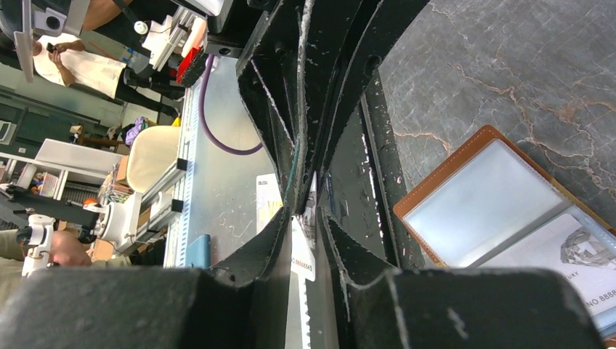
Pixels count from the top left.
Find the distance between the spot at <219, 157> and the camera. Its depth is about 641 millimeters.
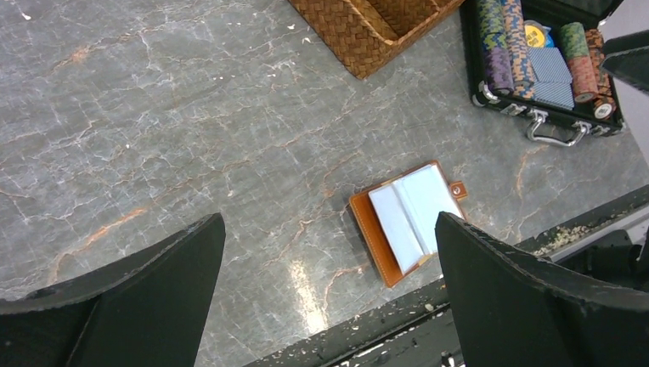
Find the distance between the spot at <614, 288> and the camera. Its depth is about 76 millimeters.
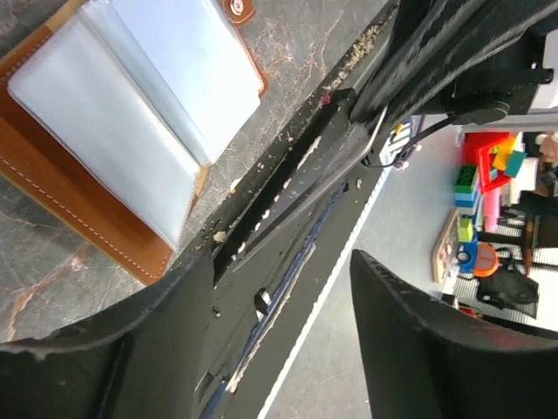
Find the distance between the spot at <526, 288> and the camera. Its depth is about 3324 millimeters.
